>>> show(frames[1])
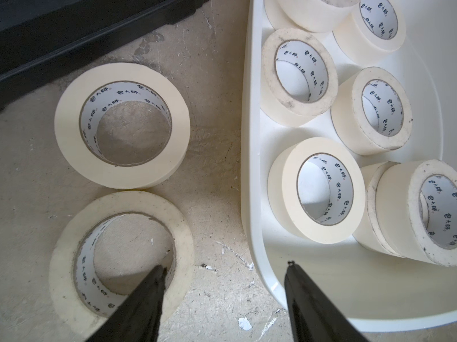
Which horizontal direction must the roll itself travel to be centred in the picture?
left
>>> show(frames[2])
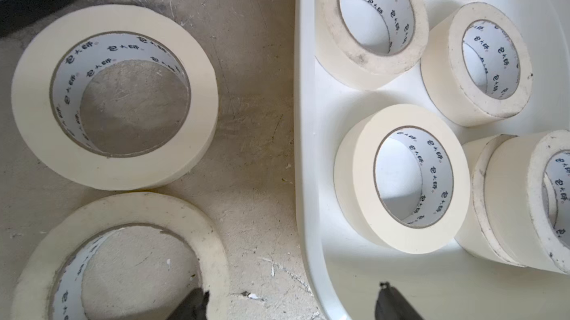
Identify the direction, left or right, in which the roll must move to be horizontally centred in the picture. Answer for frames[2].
left
